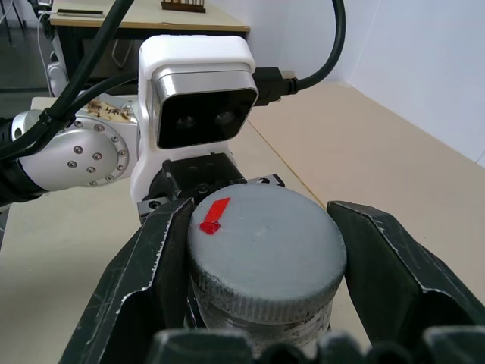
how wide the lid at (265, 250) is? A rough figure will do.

4 centimetres or so.

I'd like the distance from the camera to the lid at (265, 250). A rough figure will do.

I'd estimate 8 centimetres.

